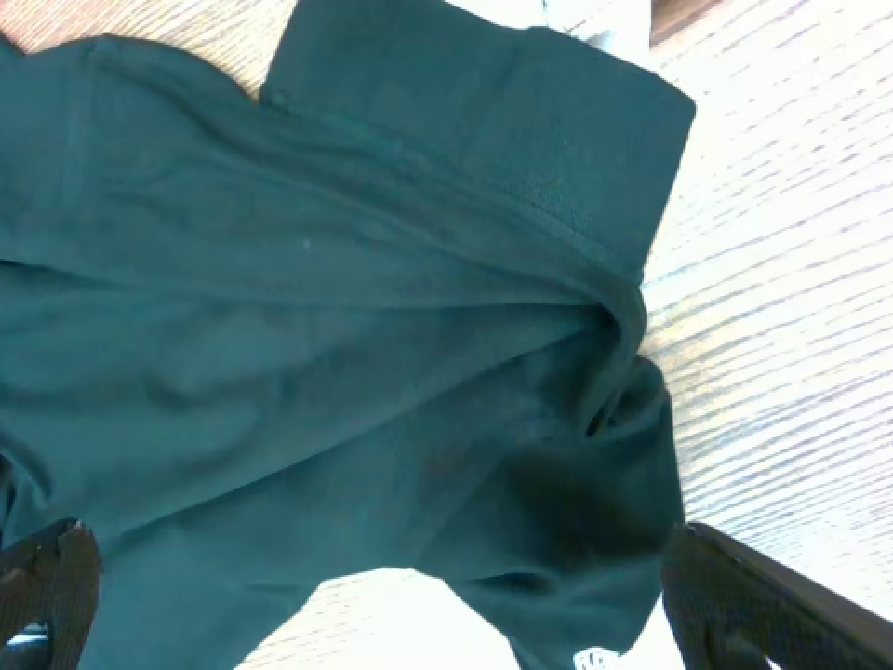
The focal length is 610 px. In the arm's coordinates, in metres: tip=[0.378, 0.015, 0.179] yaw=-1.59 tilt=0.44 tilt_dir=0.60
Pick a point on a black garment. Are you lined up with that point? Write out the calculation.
Black garment: pixel (250, 337)
Where the gripper would land: (488, 382)
Gap right in the picture: about -0.114 m
Gap up in the picture: about 0.016 m
Picture right, in the arm's axes = (cos(yaw), sin(yaw)) = (cos(-1.59), sin(-1.59)) = (-0.019, -1.000)
Picture up, in the arm's axes = (-sin(yaw), cos(yaw)) = (1.000, -0.019)
Move = gap right * picture right + gap up * picture up = -0.114 * (-0.019, -1.000) + 0.016 * (1.000, -0.019) = (0.018, 0.114) m
Goal = tip + move = (0.378, 0.015) + (0.018, 0.114) = (0.396, 0.129) m
Length of the move = sqrt(0.018^2 + 0.114^2) = 0.115 m
Lined up (within 0.02 m)? 0.115 >= 0.02, so no
